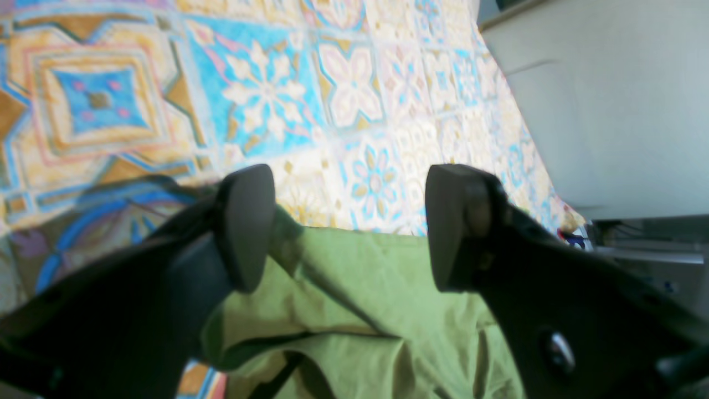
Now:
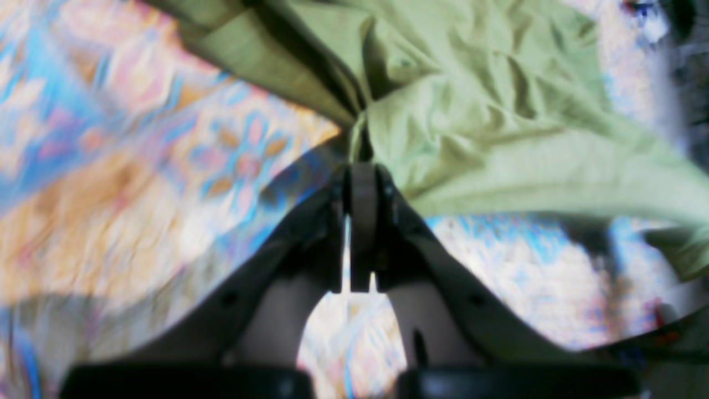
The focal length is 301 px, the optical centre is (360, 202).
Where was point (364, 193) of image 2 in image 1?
moved
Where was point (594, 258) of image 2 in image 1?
out of view
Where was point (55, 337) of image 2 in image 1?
out of view
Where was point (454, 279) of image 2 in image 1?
on the gripper
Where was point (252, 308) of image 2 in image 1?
on the gripper
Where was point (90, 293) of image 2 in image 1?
out of view
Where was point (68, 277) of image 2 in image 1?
out of view
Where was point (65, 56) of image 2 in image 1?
out of view
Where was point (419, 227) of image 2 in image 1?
on the gripper
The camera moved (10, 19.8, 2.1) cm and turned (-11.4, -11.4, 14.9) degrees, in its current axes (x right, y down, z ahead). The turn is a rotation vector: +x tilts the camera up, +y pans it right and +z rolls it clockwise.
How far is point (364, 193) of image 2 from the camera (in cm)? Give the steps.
Same point in image 1: it moved, so can't triangulate
Depth by eye ≈ 10.3 cm
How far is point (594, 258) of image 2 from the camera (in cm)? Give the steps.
Same point in image 1: out of view, so can't triangulate
Depth by eye ≈ 46.2 cm
